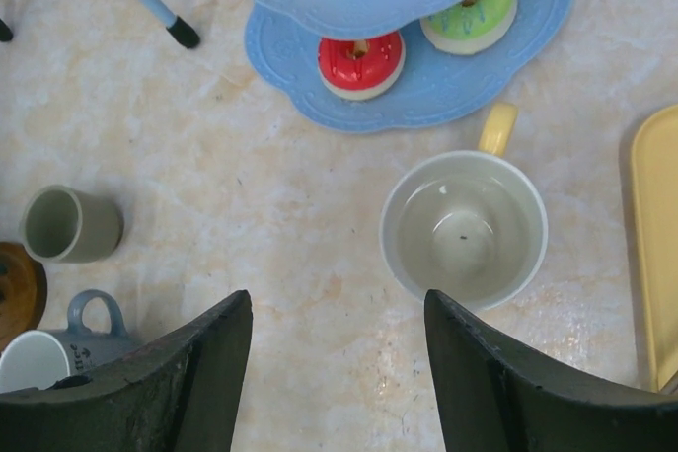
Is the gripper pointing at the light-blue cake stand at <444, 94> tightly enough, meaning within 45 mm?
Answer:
No.
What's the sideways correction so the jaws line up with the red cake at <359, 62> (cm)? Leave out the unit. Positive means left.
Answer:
-1.2
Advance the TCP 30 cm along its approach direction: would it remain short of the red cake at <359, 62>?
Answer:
No.
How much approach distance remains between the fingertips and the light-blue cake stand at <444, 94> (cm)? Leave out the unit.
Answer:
21.1
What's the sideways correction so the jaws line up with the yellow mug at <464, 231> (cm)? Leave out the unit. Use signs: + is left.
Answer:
-8.9
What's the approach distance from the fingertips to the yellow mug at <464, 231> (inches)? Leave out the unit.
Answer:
5.0
